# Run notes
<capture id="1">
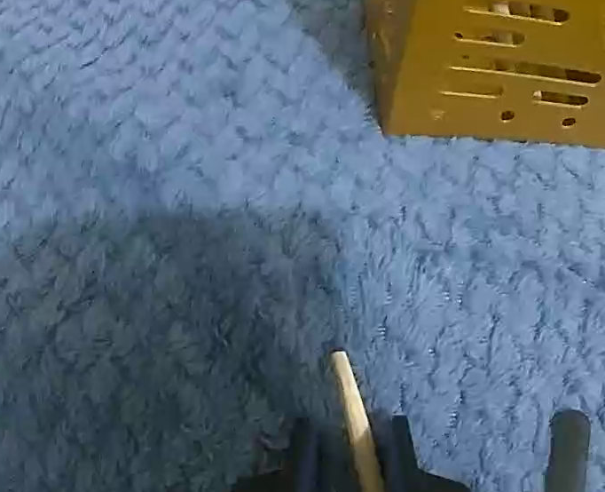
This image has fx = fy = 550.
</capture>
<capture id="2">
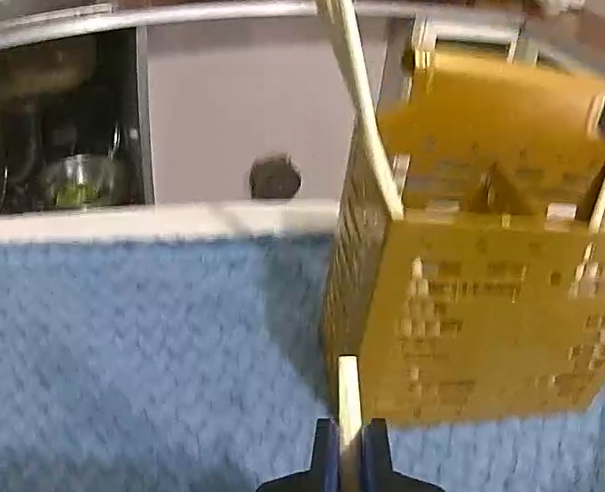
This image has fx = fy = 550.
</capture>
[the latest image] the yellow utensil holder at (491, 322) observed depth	22 centimetres
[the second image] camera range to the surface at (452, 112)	24 centimetres
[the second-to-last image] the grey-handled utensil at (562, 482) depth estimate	12 centimetres
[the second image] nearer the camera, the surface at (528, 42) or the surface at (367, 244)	The surface at (367, 244)
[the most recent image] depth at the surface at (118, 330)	30 centimetres
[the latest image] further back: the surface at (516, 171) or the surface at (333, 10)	The surface at (516, 171)
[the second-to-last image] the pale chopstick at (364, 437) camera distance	12 centimetres
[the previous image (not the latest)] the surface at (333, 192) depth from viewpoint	16 centimetres
